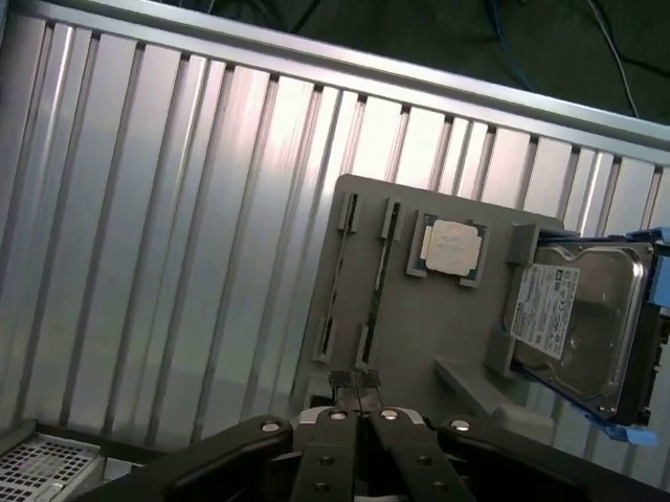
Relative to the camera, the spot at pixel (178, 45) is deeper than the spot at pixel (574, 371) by 106 millimeters.
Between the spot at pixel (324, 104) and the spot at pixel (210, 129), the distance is 102 millimeters.
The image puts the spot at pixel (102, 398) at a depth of 365 millimeters.
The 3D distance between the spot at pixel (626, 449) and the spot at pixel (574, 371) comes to 211 millimeters.
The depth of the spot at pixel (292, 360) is 369 millimeters.
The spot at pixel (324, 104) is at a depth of 365 millimeters.
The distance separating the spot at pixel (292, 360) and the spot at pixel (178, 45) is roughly 296 millimeters.
